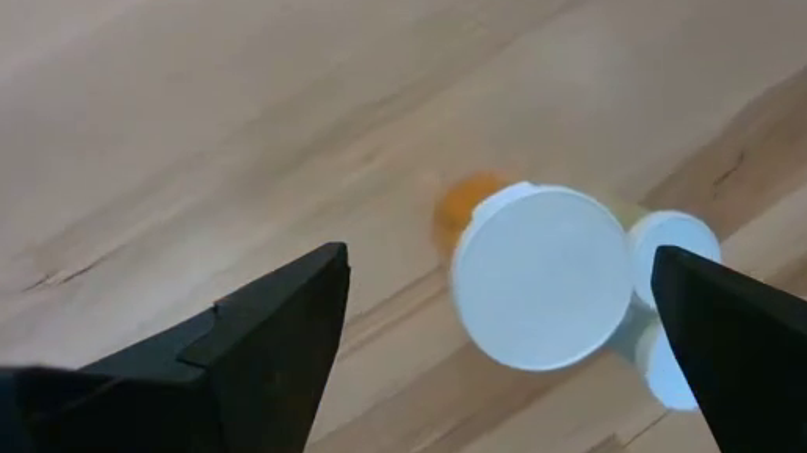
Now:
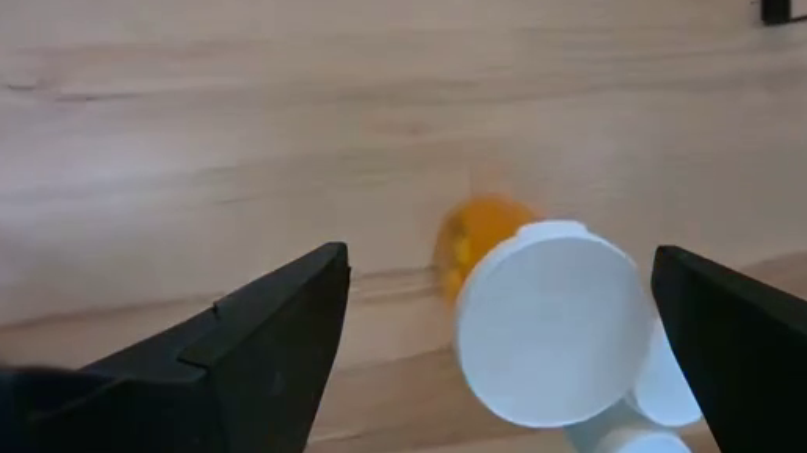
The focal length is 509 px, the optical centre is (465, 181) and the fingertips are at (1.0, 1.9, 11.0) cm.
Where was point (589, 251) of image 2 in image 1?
[548, 199]
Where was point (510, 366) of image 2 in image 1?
[513, 323]
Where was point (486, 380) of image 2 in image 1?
[496, 341]
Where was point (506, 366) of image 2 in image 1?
[510, 324]
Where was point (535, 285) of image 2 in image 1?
[514, 247]
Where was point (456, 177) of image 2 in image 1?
[426, 180]
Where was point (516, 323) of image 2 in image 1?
[509, 287]
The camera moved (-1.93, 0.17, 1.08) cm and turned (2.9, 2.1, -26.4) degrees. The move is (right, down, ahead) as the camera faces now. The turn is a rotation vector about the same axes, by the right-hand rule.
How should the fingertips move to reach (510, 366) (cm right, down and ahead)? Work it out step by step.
Match in image 1: (513, 323)
Lens distortion: small
With the camera's turn undone = (513, 323) rotated by (-2.9, -2.1, 26.4) degrees = (420, 353)
Disparity in x = 420 − 510 = -90 px
Pixels from centre = 420 − 465 = -45 px
Depth = (focal length × move right − pixels from centre × move ahead) ÷ disparity = (509 × (-1.93) − (-45) × 1.08) ÷ (-90) = (-982.37 − (-48.6)) ÷ (-90) = -933.77 ÷ (-90) = 10.4 cm
Right of the camera = (x − centre x) × depth ÷ focal length = (510 − 465) × 10.4 ÷ 509 = 0.9 cm
Down from the camera = (y − centre y) × depth ÷ focal length = (366 − 181) × 10.4 ÷ 509 = 3.8 cm
Offset = (right, down, depth) − fingertips = (0.9, 3.8, 10.4) − (1.0, 1.9, 11.0) = (-0.1, 1.9, -0.6) cm
Would closing now pinch that exact spot? maybe
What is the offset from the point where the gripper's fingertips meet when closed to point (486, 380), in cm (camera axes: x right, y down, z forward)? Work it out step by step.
Match in image 1: (496, 341)
Lens distortion: small
With the camera's turn undone = (496, 341) rotated by (-2.9, -2.1, 26.4) degrees = (397, 362)
Disparity in x = 397 − 486 = -89 px
Pixels from centre = 397 − 465 = -68 px
Depth = (focal length × move right − pixels from centre × move ahead) ÷ disparity = (509 × (-1.93) − (-68) × 1.08) ÷ (-89) = (-982.37 − (-73.44)) ÷ (-89) = -908.93 ÷ (-89) = 10.2 cm
Right of the camera = (x − centre x) × depth ÷ focal length = (486 − 465) × 10.2 ÷ 509 = 0.4 cm
Down from the camera = (y − centre y) × depth ÷ focal length = (380 − 181) × 10.2 ÷ 509 = 4.0 cm
Offset = (right, down, depth) − fingertips = (0.4, 4.0, 10.2) − (1.0, 1.9, 11.0) = (-0.6, 2.1, -0.8) cm
Would closing now pinch that exact spot? maybe
